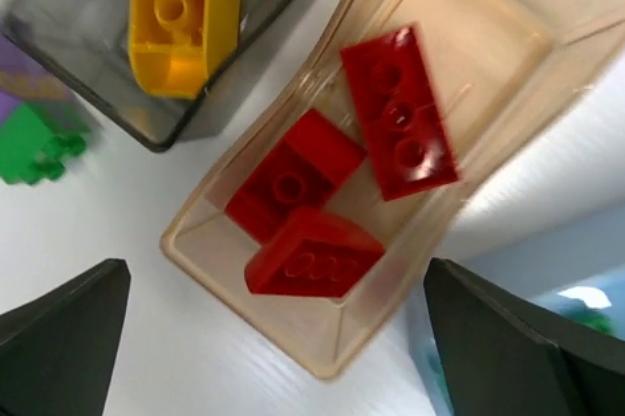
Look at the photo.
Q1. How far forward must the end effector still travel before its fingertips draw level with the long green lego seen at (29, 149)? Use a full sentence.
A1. The gripper's remaining advance to be level with the long green lego seen at (29, 149) is 74 mm.

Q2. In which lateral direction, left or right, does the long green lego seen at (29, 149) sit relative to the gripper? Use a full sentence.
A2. The side of the gripper that the long green lego seen at (29, 149) is on is the left.

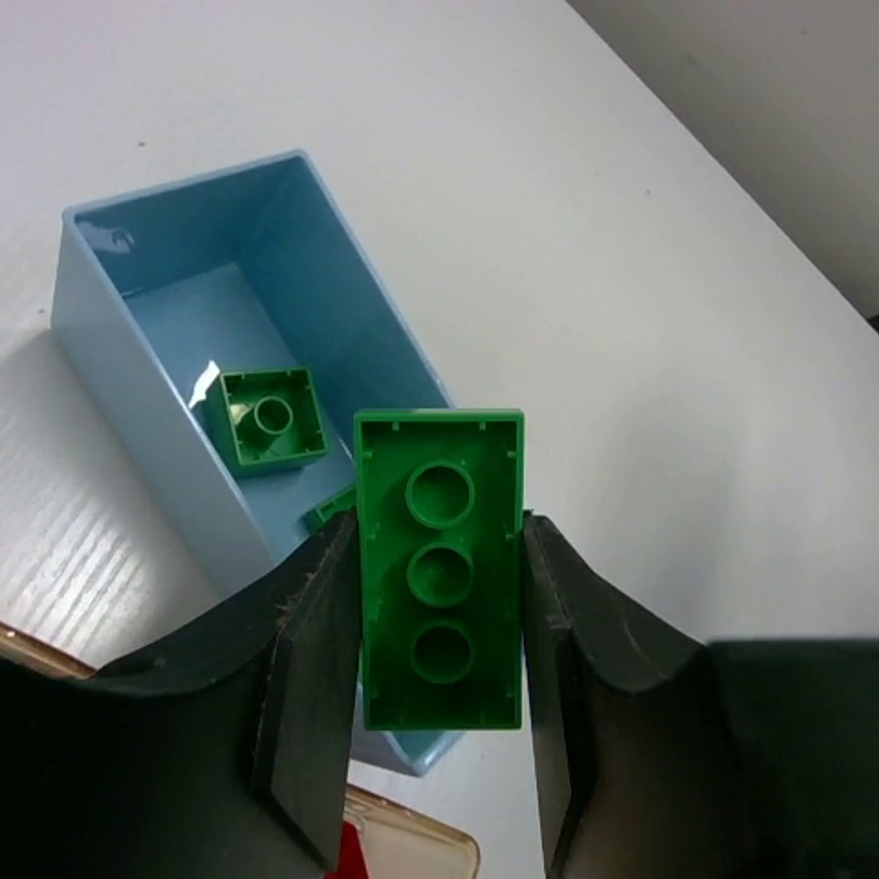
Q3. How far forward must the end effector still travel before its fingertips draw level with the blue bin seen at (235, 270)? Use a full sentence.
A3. The gripper's remaining advance to be level with the blue bin seen at (235, 270) is 139 mm.

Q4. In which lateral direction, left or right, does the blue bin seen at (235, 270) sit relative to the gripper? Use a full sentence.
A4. The side of the gripper that the blue bin seen at (235, 270) is on is the left.

